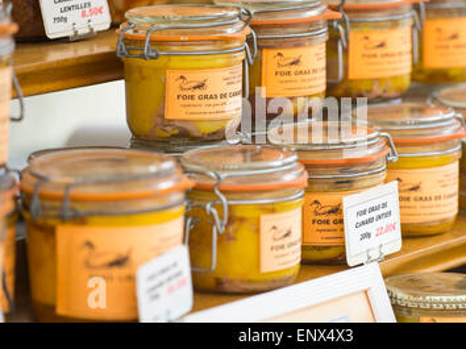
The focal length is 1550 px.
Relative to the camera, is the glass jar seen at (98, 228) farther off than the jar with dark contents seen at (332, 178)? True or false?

false

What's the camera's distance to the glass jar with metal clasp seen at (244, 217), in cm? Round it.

Close to 109 centimetres.

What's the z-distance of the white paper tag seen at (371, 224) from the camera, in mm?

It's about 1179 millimetres away.

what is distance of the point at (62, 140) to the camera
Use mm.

1228 millimetres from the camera.

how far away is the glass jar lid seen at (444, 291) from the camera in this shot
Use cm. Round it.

Estimated at 118 centimetres.

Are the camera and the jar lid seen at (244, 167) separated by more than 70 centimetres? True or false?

true

